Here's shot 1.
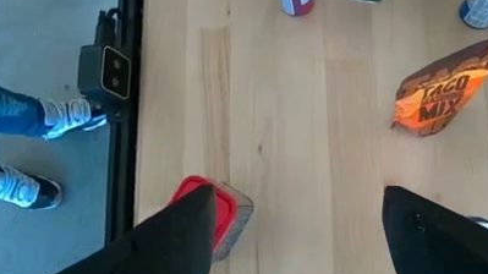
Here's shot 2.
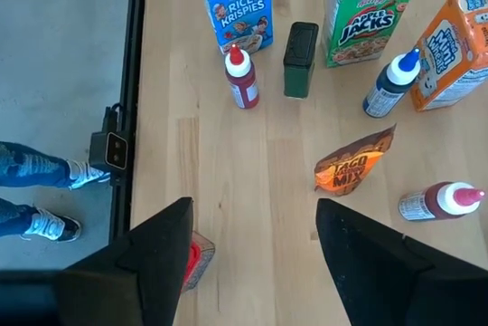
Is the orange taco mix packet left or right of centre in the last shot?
right
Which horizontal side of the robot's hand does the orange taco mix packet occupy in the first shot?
right
